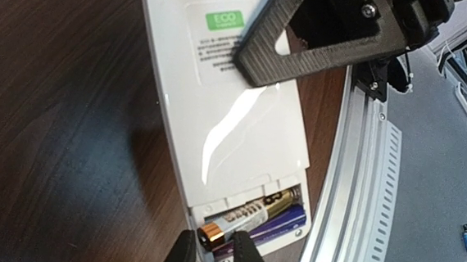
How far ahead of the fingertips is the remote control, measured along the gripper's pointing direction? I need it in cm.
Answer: Something like 2.3 centimeters.
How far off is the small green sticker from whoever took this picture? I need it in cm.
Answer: Roughly 9.7 centimeters from the viewpoint.
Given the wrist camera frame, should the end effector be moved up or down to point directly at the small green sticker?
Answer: Up, as the camera sees it.
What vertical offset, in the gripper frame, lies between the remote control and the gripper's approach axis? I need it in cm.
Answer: Go 4.2 centimeters up.
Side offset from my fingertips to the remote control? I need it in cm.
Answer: 0.3 centimeters right, more or less.
